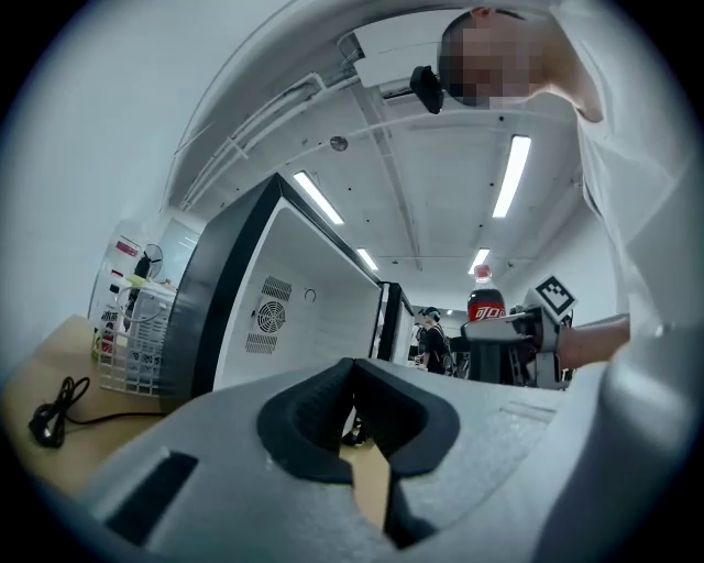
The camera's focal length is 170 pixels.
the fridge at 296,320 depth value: 48.2 centimetres
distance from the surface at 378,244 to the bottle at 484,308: 471.0 centimetres
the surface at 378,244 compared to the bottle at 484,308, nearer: the bottle at 484,308
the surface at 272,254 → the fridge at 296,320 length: 21.9 centimetres
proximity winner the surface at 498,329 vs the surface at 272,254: the surface at 498,329
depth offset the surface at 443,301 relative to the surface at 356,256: 513.7 centimetres
